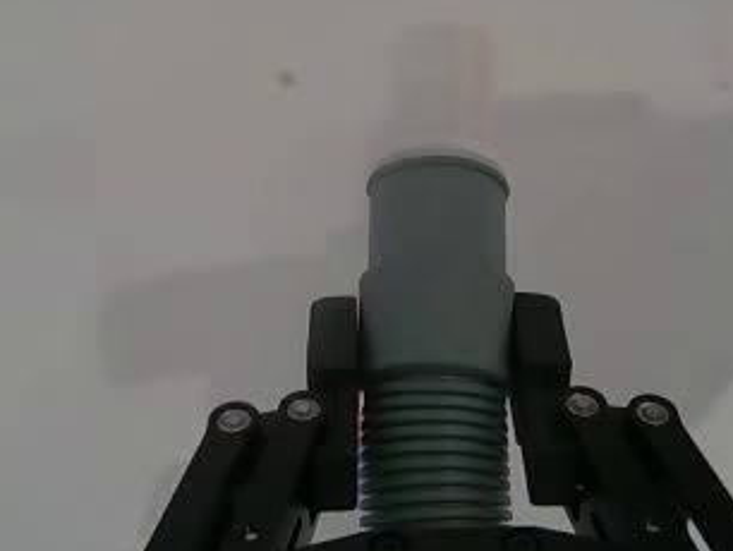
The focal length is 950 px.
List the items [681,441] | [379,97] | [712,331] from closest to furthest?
[681,441] → [712,331] → [379,97]

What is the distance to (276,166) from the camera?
31.2 cm

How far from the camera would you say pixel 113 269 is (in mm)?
308

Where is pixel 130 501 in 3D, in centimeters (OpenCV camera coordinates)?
(-6.7, 6.4, 27.4)

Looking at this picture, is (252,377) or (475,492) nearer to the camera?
(475,492)

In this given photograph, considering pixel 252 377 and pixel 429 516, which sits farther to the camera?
pixel 252 377

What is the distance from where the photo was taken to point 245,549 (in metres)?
0.133

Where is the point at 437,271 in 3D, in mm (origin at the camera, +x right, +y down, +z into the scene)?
(13, -1, 167)

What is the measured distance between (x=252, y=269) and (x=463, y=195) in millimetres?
136

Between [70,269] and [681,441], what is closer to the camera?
[681,441]

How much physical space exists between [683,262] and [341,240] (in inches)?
4.04

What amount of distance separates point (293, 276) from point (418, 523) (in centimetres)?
14.6

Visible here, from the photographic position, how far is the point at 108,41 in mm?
350

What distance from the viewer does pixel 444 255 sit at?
6.62 inches

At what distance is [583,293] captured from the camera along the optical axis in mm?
270

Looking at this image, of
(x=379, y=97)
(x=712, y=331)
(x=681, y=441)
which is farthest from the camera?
(x=379, y=97)

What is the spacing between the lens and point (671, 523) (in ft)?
0.449

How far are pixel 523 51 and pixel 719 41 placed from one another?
0.205 feet

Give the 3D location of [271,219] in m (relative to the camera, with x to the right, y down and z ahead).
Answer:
(-0.030, -0.018, 0.304)

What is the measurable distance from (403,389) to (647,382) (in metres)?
0.117

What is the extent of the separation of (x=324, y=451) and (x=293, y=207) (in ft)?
0.525

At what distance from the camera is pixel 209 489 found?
14.6cm

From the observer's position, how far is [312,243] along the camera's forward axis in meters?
0.297
